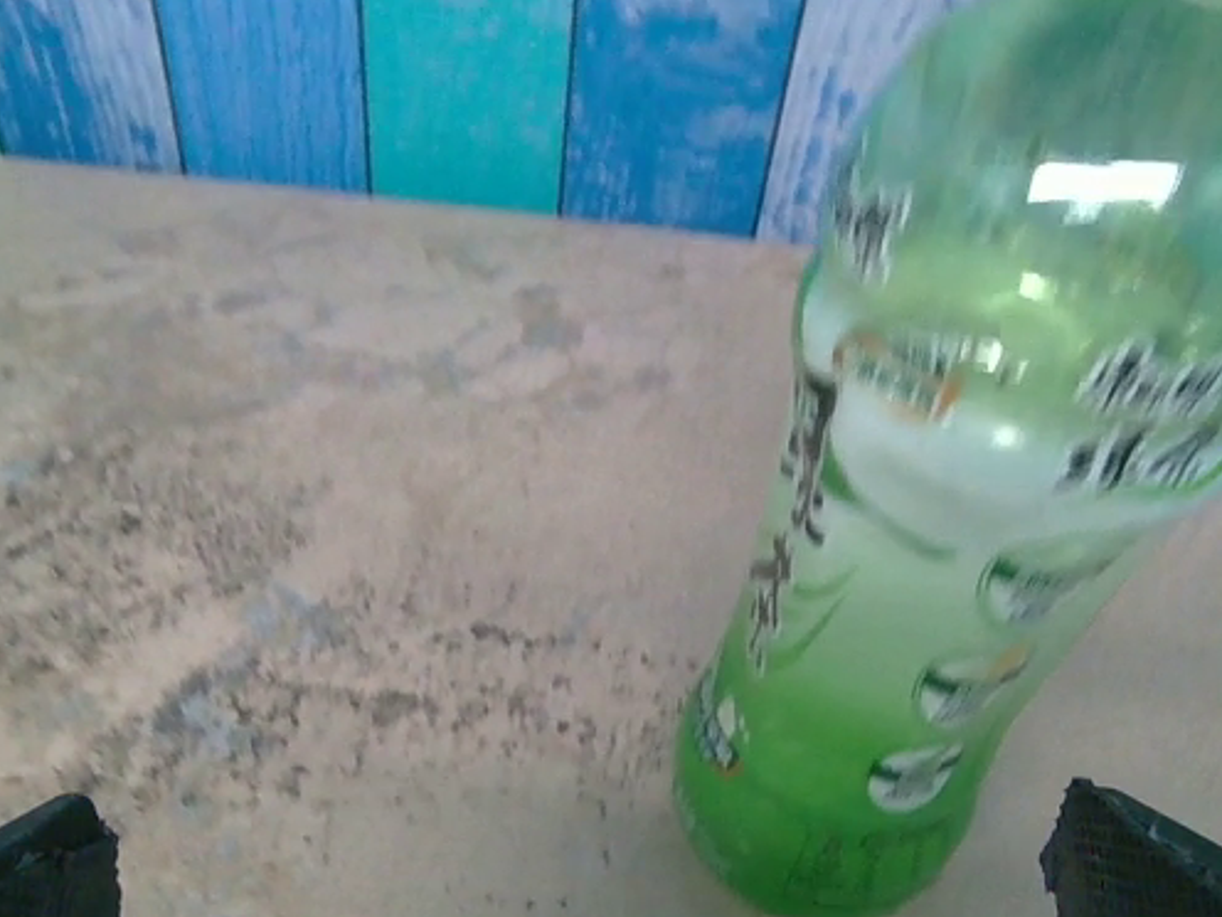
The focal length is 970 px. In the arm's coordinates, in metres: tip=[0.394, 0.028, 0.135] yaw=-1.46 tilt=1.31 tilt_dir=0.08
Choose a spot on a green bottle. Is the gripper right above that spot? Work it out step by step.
Green bottle: pixel (989, 472)
Spot straight below the gripper: below the picture
Error right in the picture ~ 0.051 m
Error up in the picture ~ 0.046 m
Picture right, in the arm's axes = (cos(yaw), sin(yaw)) = (cos(-1.46), sin(-1.46)) = (0.111, -0.994)
Picture up, in the arm's axes = (-sin(yaw), cos(yaw)) = (0.994, 0.111)
Move = error right * picture right + error up * picture up = 0.051 * (0.111, -0.994) + 0.046 * (0.994, 0.111) = (0.051, -0.046) m
New position = tip + move = (0.394, 0.028) + (0.051, -0.046) = (0.445, -0.018) m
Distance to move = sqrt(0.051**2 + (-0.046)**2) = 0.069 m
Lined up (within 0.02 m)? 0.069 >= 0.02, so no
